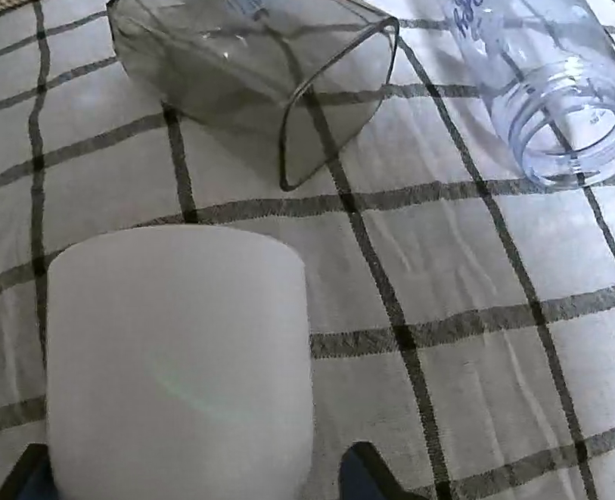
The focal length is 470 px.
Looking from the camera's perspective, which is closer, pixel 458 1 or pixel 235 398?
pixel 235 398

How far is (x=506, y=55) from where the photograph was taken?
6.08 inches

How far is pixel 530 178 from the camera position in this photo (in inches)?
7.09

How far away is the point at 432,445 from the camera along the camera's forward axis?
0.449 ft

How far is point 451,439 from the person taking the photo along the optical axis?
13.8 cm

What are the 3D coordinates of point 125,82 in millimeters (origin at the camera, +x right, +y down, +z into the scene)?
(-80, -81, 197)

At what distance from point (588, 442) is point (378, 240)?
0.11m

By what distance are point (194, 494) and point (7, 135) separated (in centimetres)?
18.9

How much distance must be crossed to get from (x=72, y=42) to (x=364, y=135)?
0.16 m

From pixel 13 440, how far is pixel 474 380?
16.0 centimetres

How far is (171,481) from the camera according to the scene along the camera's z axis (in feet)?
0.26

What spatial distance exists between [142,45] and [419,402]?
155mm

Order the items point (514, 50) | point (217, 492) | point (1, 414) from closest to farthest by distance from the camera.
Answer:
point (217, 492), point (1, 414), point (514, 50)

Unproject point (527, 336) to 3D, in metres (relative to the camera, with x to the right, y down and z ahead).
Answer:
(0.082, 0.028, 0.155)

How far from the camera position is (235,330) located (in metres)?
0.09

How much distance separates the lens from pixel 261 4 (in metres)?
0.14

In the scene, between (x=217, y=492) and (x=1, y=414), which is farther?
(x=1, y=414)

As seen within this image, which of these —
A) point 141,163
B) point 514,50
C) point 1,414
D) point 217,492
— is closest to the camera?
point 217,492

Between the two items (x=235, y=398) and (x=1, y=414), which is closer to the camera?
(x=235, y=398)

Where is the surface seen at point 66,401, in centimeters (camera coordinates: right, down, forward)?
(-5.0, 3.1, 8.4)

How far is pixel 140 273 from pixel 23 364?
9.1 cm

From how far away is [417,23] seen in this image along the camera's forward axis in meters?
0.23

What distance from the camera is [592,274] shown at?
0.554 feet
